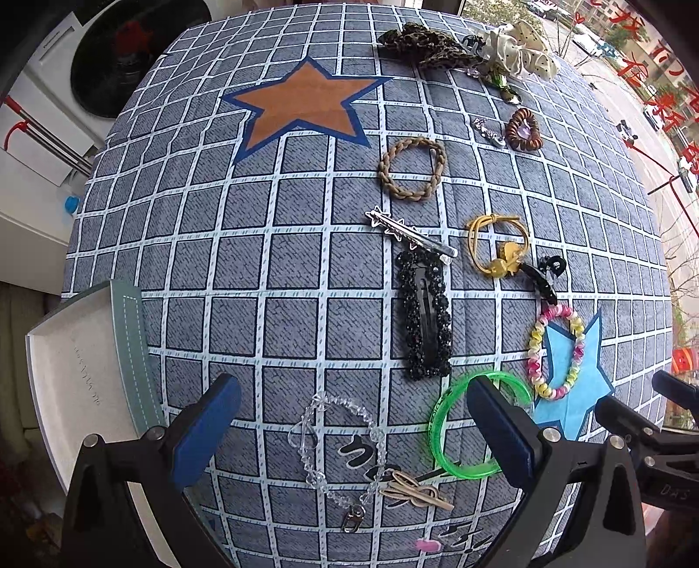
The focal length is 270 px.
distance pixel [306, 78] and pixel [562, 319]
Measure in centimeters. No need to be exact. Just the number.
32
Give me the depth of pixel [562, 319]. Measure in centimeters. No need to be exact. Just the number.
17
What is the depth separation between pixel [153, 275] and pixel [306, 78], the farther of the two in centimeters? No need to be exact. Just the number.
3
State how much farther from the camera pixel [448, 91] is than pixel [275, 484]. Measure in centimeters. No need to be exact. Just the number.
5
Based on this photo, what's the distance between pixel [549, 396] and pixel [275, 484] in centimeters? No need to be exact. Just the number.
21
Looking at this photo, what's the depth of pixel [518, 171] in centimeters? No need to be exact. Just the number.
19
